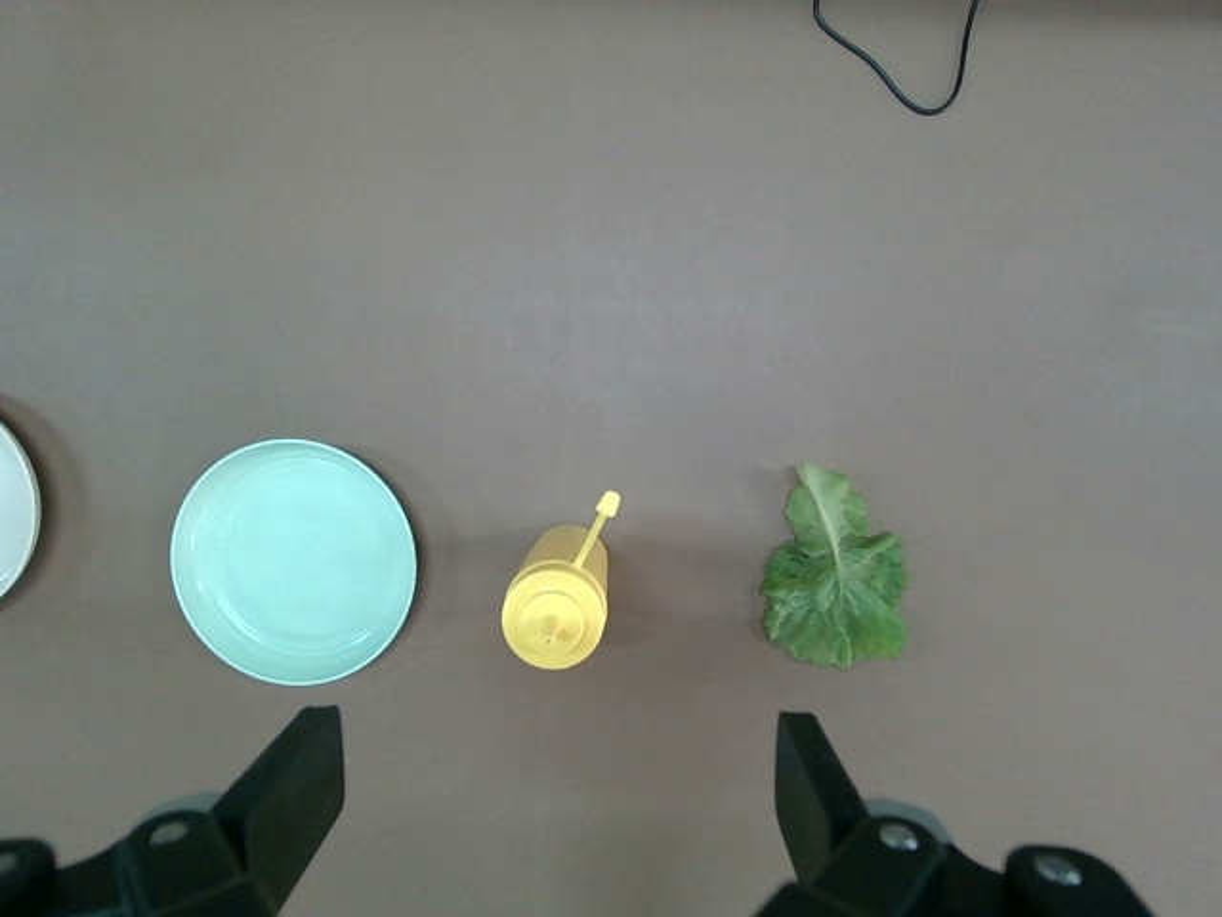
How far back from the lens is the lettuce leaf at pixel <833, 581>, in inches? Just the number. 22.6
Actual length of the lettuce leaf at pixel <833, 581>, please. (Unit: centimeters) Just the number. 15.3
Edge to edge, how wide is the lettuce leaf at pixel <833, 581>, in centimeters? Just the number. 10.7
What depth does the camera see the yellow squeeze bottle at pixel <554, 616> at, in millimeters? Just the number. 429
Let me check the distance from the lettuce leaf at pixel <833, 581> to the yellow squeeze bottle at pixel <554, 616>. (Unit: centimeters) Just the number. 25.1
